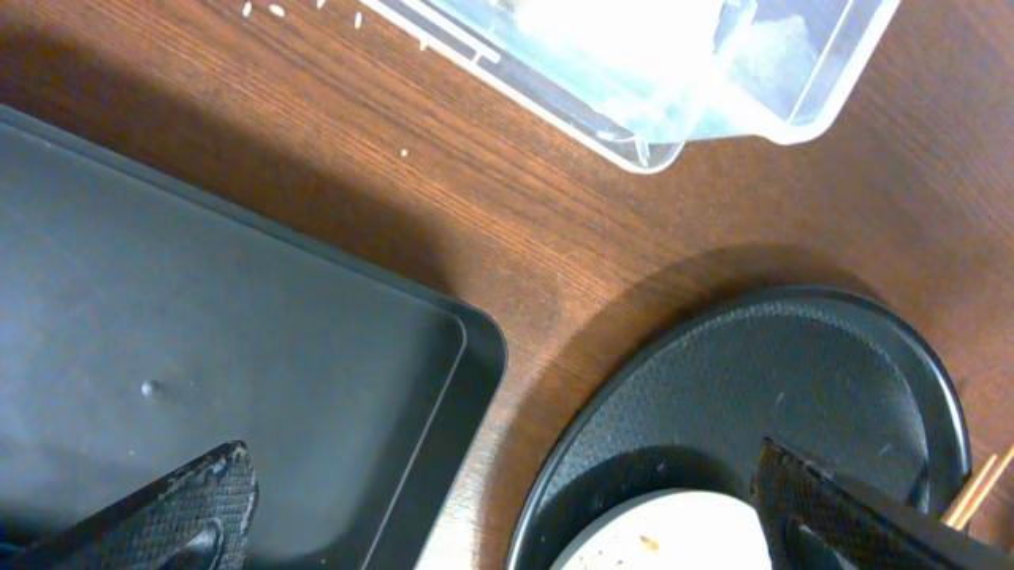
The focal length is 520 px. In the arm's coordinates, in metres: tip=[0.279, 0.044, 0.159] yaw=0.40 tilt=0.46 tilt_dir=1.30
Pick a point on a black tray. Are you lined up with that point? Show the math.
Black tray: pixel (800, 366)
Where the gripper would land: (407, 319)
Gap right in the picture ≈ 0.255 m
Gap up in the picture ≈ -0.042 m
Picture right, in the arm's axes = (cos(yaw), sin(yaw)) = (cos(0.40), sin(0.40)) = (0.921, 0.389)
Picture up, in the arm's axes = (-sin(yaw), cos(yaw)) = (-0.389, 0.921)
Move = gap right * picture right + gap up * picture up = 0.255 * (0.921, 0.389) + (-0.042) * (-0.389, 0.921) = (0.251, 0.061) m
Goal = tip + move = (0.279, 0.044) + (0.251, 0.061) = (0.530, 0.105) m
Distance to move = sqrt(0.251^2 + 0.061^2) = 0.258 m
Lined up (within 0.02 m)? 0.258 >= 0.02, so no
